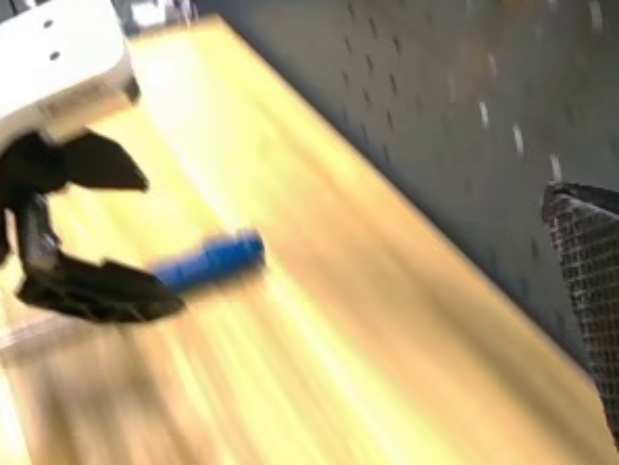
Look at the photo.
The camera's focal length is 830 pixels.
Prompt: ok so the spot at <363, 213> and the spot at <480, 405>, which one is further away from the camera in this shot
Format: JSON
Response: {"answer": "spot at <363, 213>"}

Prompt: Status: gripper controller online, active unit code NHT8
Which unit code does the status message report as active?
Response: The active unit code is NHT8.

Prompt: Depth estimate for the spot at <494, 355>, please. Answer in cm. Format: JSON
Response: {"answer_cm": 39.3}

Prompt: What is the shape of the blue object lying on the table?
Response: It is long and roughly cylindrical.

Prompt: Can you measure the spot at <209, 257> to the spot at <363, 213> in cm? Format: JSON
Response: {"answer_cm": 9.4}

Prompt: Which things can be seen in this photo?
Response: In view are a wooden tabletop, a blue rod-like object, a black gripper, a white piece of equipment, a grey perforated panel and a dark textured finger.

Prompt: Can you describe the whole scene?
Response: A motion-blurred view shows a light wooden tabletop beside a dark grey panel with rows of slots or holes. A blue, rod-like object lies on the wood near a black gripper and a white piece of equipment. A dark, textured finger is visible at the right edge.

